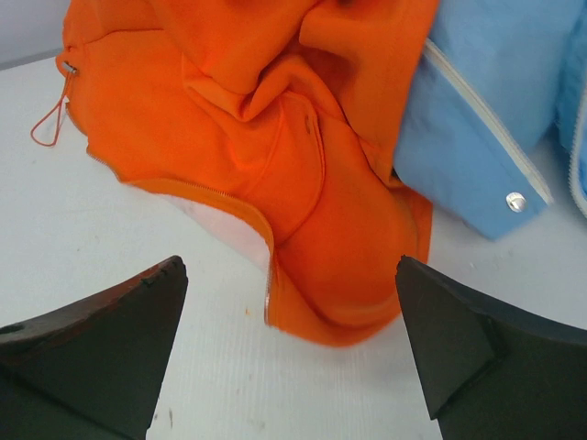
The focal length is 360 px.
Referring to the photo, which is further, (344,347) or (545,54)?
(344,347)

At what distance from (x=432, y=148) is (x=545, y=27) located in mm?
94

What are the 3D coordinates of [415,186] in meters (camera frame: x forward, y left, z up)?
(0.256, -0.086, 0.026)

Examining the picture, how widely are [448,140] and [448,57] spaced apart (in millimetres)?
52

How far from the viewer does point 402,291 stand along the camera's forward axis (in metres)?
0.14

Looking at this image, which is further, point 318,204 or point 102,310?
point 318,204

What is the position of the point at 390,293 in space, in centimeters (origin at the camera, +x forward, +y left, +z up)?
(26.7, -7.1, -5.3)

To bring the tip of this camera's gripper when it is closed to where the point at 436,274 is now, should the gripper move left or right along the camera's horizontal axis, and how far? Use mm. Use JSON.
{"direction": "right", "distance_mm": 49}

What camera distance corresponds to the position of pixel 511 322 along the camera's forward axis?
0.08m

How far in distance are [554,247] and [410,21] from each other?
0.654 ft

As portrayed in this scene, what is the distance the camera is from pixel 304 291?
0.29 m

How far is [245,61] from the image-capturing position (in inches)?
11.62

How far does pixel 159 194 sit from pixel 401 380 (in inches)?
12.06

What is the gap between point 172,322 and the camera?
13.3 centimetres

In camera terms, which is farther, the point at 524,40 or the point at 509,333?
the point at 524,40

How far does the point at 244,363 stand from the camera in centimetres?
31.5

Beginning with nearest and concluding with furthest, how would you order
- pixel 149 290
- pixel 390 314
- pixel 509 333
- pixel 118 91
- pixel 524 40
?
1. pixel 509 333
2. pixel 149 290
3. pixel 524 40
4. pixel 390 314
5. pixel 118 91

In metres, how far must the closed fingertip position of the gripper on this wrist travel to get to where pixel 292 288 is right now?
0.12

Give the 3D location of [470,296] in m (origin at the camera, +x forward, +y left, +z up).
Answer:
(0.099, -0.049, -0.021)

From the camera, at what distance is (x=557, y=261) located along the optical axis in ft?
0.87

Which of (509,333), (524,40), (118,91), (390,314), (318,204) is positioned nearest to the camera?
(509,333)

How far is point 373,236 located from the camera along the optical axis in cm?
27.7

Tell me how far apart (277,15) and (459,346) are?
266mm

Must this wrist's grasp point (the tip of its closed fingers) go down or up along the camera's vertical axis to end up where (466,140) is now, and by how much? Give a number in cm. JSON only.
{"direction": "up", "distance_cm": 7.0}

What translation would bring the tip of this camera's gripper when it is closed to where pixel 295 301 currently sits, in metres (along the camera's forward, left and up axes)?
(0.117, -0.002, -0.041)

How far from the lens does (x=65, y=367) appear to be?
0.232ft

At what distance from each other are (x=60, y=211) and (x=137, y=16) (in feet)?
0.81
